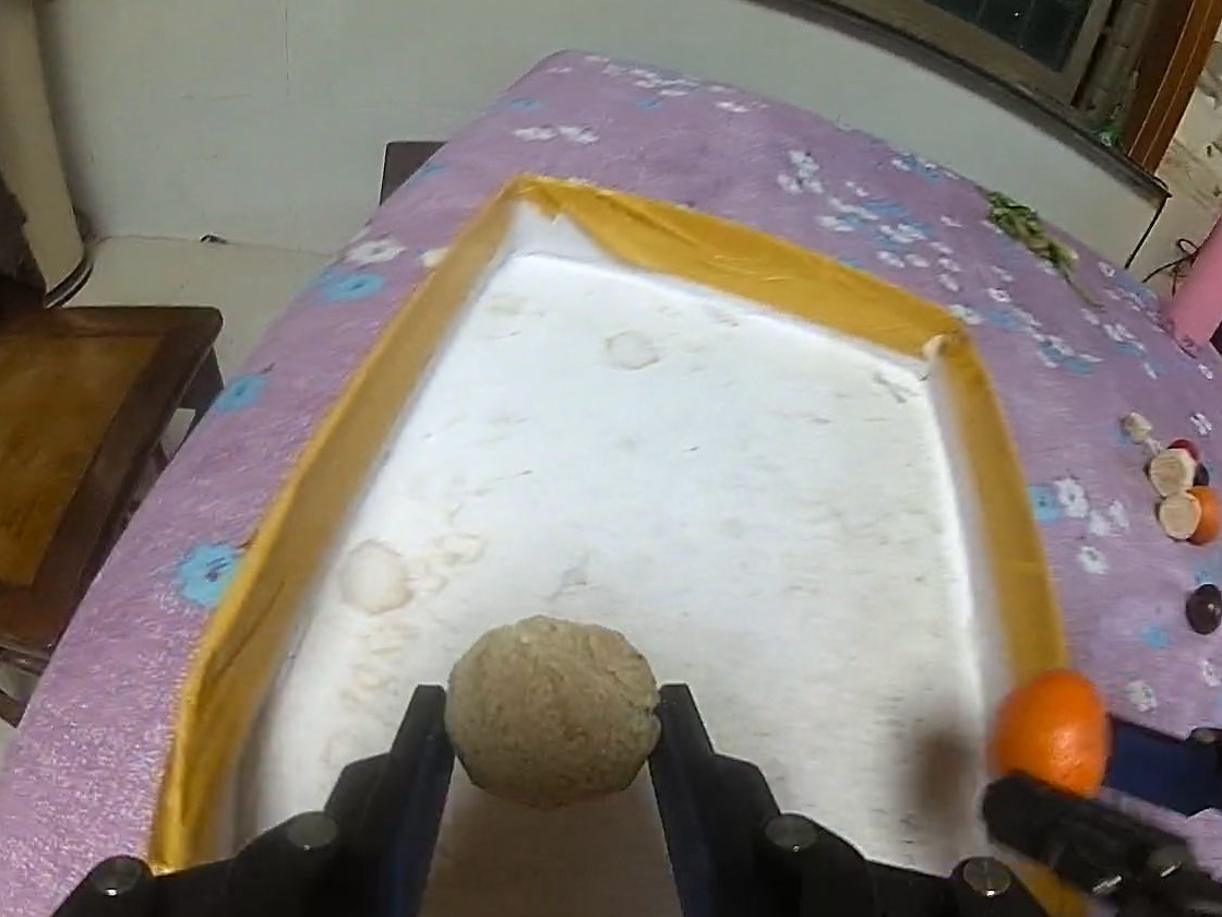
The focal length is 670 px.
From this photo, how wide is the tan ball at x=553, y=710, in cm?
About 3.3 cm.
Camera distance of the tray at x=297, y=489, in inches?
I'd estimate 6.1 in.
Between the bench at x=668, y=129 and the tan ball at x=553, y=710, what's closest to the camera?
Going with the tan ball.
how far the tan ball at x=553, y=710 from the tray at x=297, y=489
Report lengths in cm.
My estimate is 9.1 cm.
